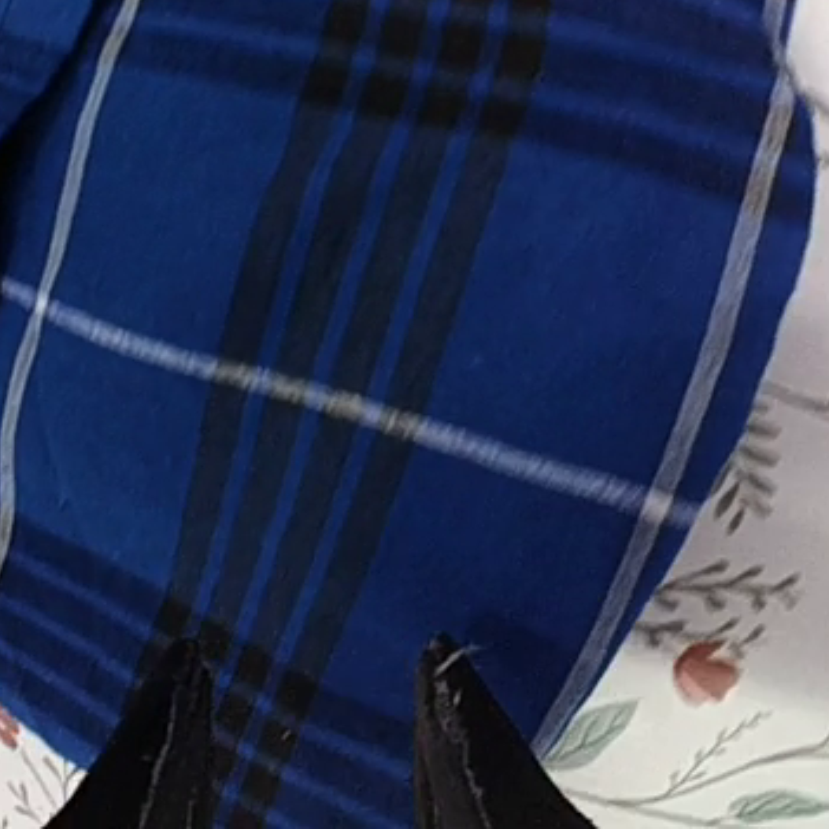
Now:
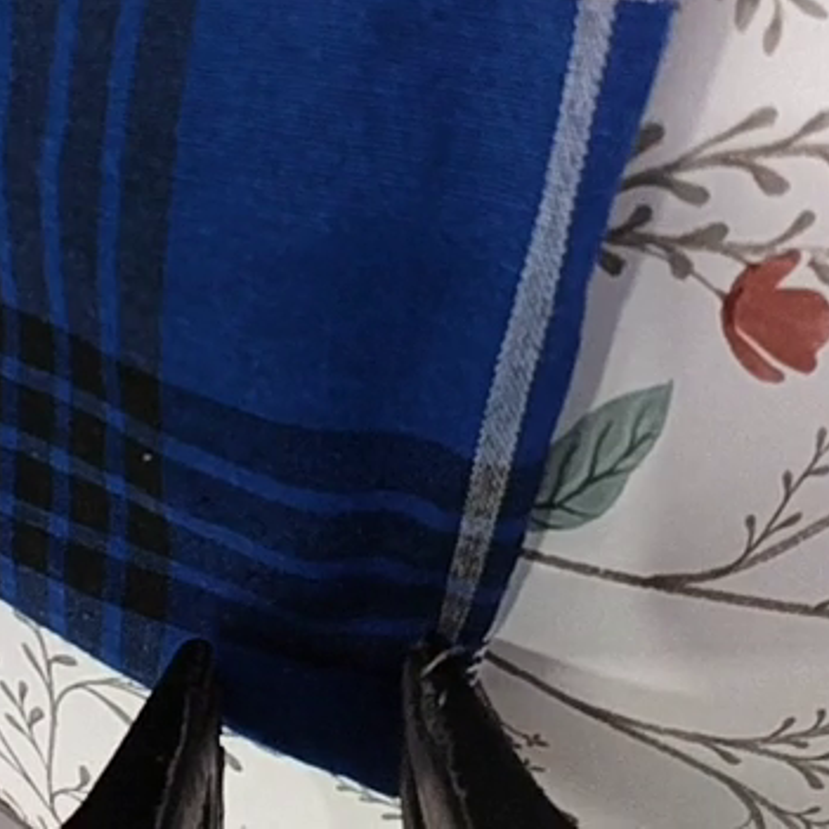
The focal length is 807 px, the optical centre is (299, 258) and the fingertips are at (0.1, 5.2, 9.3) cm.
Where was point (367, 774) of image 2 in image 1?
out of view
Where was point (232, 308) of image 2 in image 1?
[387, 653]
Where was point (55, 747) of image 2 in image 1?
out of view
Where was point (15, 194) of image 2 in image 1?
[236, 545]
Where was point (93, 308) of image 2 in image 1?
[279, 631]
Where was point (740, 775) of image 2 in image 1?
out of view
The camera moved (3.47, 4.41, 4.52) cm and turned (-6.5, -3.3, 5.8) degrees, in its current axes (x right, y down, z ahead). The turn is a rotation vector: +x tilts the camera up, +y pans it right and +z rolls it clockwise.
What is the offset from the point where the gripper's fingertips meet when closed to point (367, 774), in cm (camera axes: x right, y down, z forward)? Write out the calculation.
Same point in image 1: out of view, so can't triangulate
Estimated depth: about 9.4 cm
Right of the camera: about 0.9 cm
Down from the camera: about 7.0 cm
Offset = (right, down, depth) - fingertips = (0.9, 7.0, 9.4) - (0.1, 5.2, 9.3) = (0.8, 1.8, 0.1) cm
Would the fingertips close on that exact spot? maybe
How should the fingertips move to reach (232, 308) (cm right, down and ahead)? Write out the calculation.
Same point in image 1: (387, 653)
Lens distortion: large, but it mostly cancels out here
With the camera's turn undone = (387, 653) rotated by (6.5, 3.3, -5.8) degrees = (463, 536)
Shift in x = 463 - 232 = 231 px
Pixels from centre = 463 - 299 = 164 px
Depth = (focal length * move right - pixels from centre * move ahead) / shift = (807 * 3.47 - 164 * 4.52) / 231 = (2800.29 - 741.28) / 231 = 2059.01 / 231 = 8.9 cm
Right of the camera = (x - centre x) * depth / focal length = (232 - 299) * 8.9 / 807 = -0.7 cm
Down from the camera = (y - centre y) * depth / focal length = (308 - 258) * 8.9 / 807 = 0.6 cm
Offset = (right, down, depth) - fingertips = (-0.7, 0.6, 8.9) - (0.1, 5.2, 9.3) = (-0.8, -4.6, -0.4) cm
Would the fingertips close on that exact spot? no
